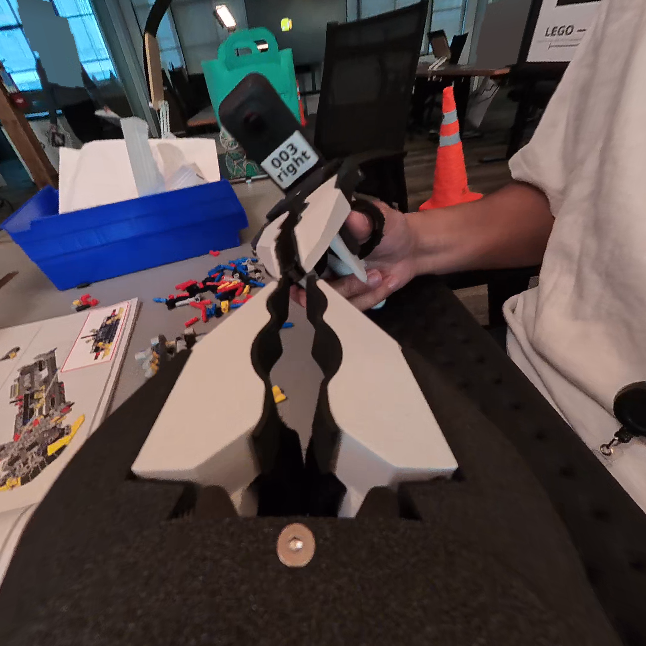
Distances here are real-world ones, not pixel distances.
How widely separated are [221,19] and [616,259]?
6.242 meters

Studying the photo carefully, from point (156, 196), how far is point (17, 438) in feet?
0.988

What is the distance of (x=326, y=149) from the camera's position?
4.252ft

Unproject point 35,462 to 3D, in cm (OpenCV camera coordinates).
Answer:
(-21.4, 10.2, 22.3)

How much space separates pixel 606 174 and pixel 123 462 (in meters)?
0.307

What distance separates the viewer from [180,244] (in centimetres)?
45.5

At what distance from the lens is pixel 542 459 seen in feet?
0.636

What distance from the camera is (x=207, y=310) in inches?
14.18

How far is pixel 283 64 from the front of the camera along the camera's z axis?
1111mm

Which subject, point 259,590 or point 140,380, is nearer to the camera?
point 259,590

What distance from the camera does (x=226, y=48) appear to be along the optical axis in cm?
105.2

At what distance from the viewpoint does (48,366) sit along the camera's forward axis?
1.004 feet

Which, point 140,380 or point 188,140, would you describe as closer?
point 140,380

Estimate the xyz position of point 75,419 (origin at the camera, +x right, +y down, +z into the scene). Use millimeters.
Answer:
(-207, 79, 253)

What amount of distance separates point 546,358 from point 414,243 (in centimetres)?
14.1

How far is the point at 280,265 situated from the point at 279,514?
142 mm

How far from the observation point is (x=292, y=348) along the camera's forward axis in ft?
1.011

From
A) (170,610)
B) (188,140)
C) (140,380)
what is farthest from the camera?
(188,140)

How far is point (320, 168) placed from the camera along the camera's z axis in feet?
0.868

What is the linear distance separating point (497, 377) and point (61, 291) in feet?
1.764

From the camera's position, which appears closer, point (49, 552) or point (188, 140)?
point (49, 552)

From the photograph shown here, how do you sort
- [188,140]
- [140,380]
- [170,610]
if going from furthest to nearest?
[188,140]
[140,380]
[170,610]

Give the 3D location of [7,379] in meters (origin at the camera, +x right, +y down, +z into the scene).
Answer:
(-0.314, 0.054, 0.296)
